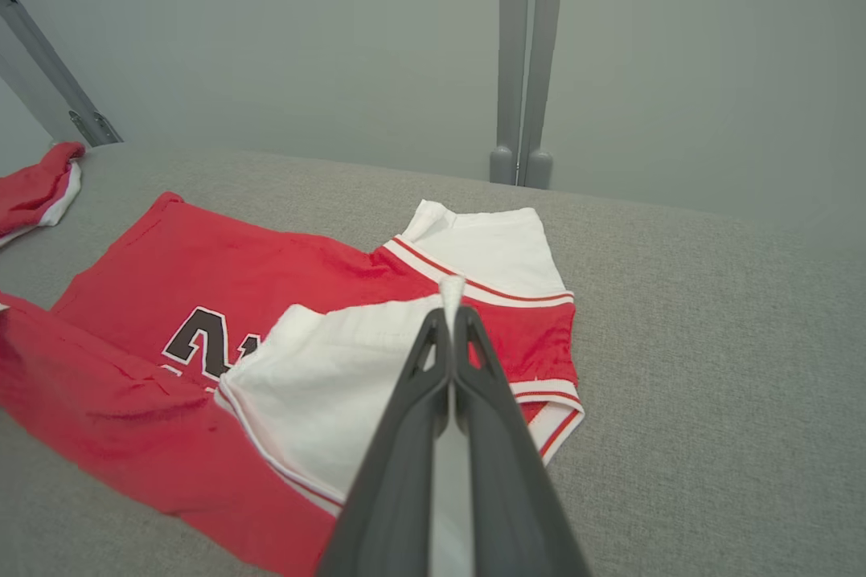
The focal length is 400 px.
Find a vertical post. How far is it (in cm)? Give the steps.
Location: (519, 86)
Edges: (498, 91), (549, 93)
Apparent size = √((549 − 498)² + (93 − 91)²) = 51 px
Actual size ≈ 7.7 cm
Depth = focal length × actual size ÷ apparent size = 400 × 7.7 ÷ 51 = 60.4 cm
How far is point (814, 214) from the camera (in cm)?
59.0
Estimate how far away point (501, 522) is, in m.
0.06
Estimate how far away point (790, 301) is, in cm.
30.0
